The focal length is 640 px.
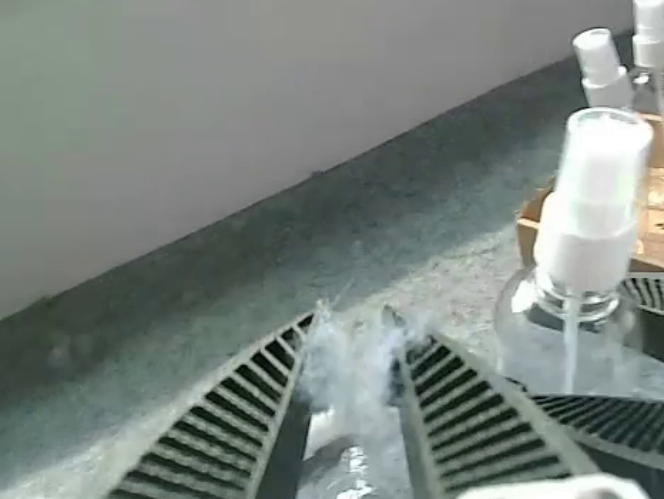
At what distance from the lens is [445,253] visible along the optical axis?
1.483ft

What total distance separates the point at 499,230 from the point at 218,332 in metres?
0.210

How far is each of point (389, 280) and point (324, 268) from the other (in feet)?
0.172

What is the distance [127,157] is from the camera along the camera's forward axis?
1.612ft

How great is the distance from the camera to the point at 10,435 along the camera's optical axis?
40.9 cm

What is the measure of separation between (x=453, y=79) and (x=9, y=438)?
17.99 inches

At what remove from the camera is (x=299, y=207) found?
1.762 feet

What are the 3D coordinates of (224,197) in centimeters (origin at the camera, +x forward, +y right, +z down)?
(54.3, -9.0, -4.4)

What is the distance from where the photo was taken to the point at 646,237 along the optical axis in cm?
41.6

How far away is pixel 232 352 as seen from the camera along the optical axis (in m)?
0.421

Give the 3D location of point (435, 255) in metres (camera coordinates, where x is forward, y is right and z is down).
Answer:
(0.452, 0.073, 0.005)

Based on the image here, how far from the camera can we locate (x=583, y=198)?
0.154 metres

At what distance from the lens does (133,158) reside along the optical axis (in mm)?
493

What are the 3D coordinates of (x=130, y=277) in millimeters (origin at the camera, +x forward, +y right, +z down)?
(513, -157, 21)

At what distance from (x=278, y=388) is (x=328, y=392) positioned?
0.040ft

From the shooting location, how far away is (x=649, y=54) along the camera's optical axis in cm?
38.0

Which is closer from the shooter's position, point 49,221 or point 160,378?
point 160,378

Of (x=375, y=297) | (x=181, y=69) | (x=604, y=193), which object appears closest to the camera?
(x=604, y=193)

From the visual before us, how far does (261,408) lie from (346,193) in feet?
1.439

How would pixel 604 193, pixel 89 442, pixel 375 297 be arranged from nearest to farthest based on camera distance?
1. pixel 604 193
2. pixel 89 442
3. pixel 375 297

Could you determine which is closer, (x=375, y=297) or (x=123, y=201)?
(x=375, y=297)

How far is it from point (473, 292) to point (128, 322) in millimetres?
244
